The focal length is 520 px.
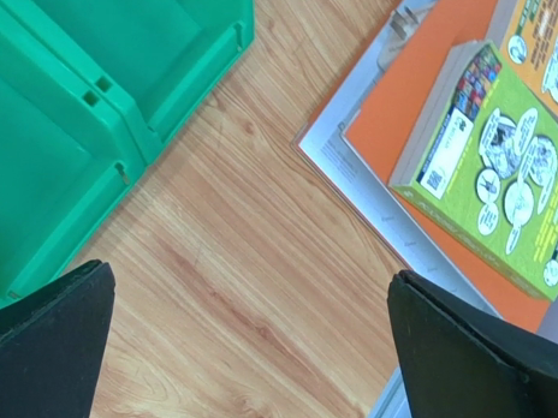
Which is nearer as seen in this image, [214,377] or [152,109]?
[152,109]

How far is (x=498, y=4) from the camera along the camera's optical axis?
17.70 inches

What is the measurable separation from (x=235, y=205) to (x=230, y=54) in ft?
0.367

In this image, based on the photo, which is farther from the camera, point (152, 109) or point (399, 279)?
point (152, 109)

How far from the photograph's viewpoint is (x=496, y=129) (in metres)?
0.416

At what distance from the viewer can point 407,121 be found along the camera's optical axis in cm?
40.3

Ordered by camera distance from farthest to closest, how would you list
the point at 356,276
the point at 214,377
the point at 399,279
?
the point at 356,276 > the point at 214,377 > the point at 399,279

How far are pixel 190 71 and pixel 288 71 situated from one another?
113mm

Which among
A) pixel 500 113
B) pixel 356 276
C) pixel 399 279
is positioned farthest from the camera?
pixel 356 276

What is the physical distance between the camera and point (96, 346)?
131 millimetres

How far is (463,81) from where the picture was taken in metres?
0.398

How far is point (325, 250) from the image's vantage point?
1.455 ft

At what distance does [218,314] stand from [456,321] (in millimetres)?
306

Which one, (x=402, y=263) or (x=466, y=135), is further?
(x=402, y=263)

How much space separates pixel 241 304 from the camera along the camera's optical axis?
401mm

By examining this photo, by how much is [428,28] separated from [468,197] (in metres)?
0.136

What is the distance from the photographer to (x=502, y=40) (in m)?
0.424

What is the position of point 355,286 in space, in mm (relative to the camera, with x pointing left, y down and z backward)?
(-67, 69, -463)

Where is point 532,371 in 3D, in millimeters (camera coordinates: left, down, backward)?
(-36, 23, -75)

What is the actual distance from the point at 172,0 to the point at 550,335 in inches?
17.65

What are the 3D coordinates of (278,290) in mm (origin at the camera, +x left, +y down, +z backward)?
(1, 66, -419)

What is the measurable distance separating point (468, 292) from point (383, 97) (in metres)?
0.248

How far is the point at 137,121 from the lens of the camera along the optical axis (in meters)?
0.284
